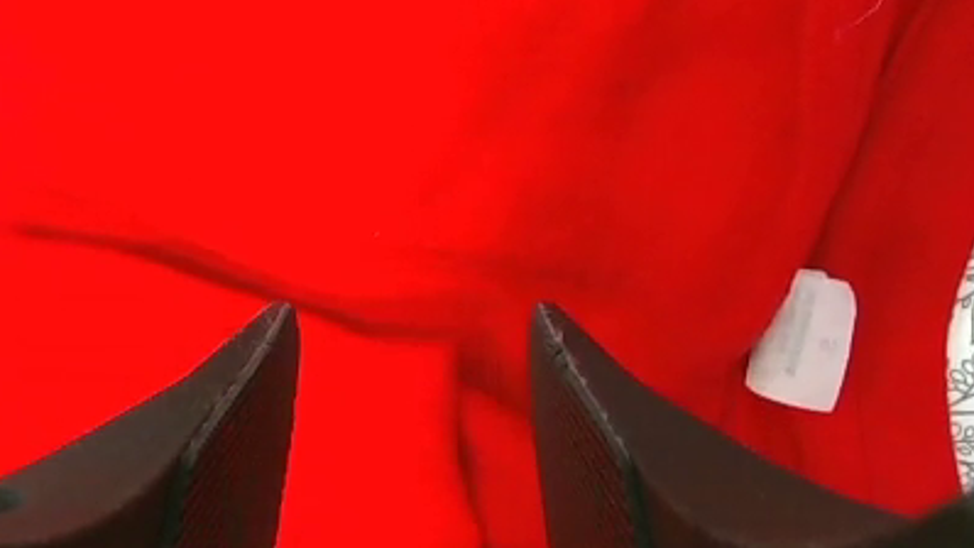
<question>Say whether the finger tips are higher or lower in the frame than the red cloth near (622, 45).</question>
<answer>lower</answer>
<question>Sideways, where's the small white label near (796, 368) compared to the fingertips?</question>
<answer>right by 7.2 centimetres</answer>
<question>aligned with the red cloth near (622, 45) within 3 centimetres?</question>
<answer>no</answer>
